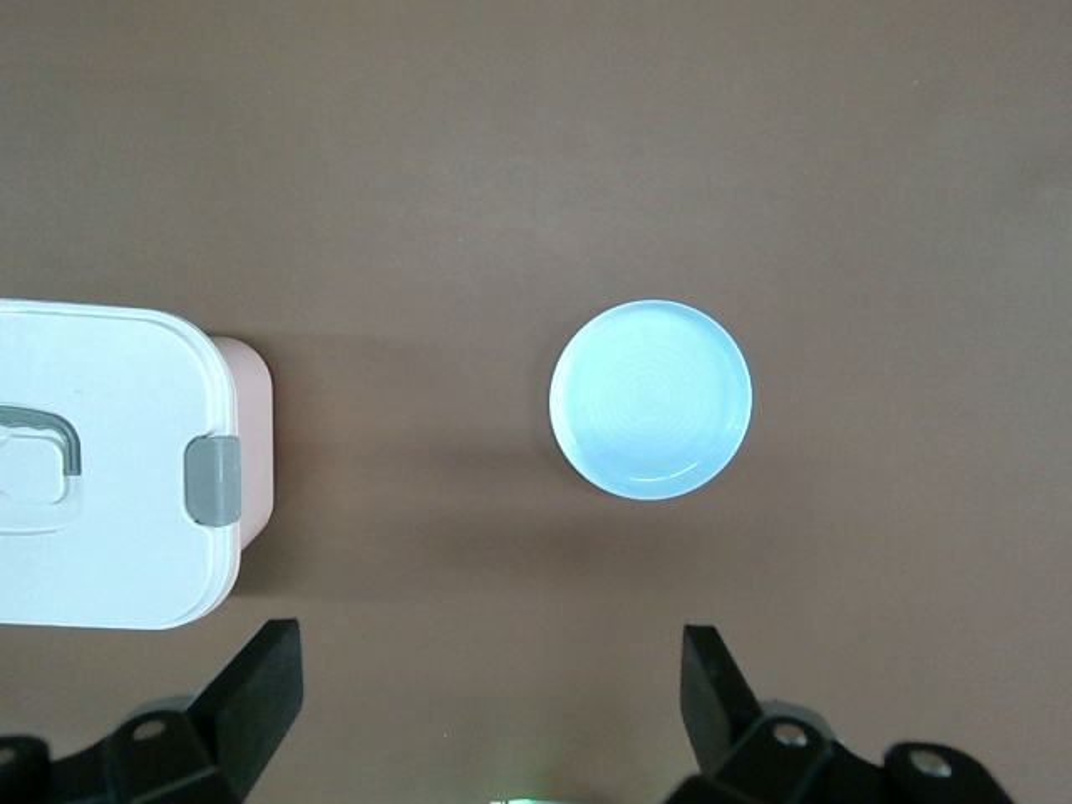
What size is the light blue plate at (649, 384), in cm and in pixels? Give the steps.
Actual size ≈ 18.5 cm
Opposite edges: (579, 471), (722, 328)
Size in the image = √((722 - 579)² + (471 - 328)²) = 202 px
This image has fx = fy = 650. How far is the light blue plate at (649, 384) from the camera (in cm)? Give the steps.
Distance = focal length × actual size / size in the image = 650 × 18.5 / 202 = 59.5 cm
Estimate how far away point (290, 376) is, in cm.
60.9
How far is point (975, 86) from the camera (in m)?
0.57
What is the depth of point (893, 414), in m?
0.61
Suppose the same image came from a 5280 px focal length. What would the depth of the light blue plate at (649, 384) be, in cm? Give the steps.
Distance = focal length × actual size / size in the image = 5280 × 18.5 / 202 = 483.6 cm
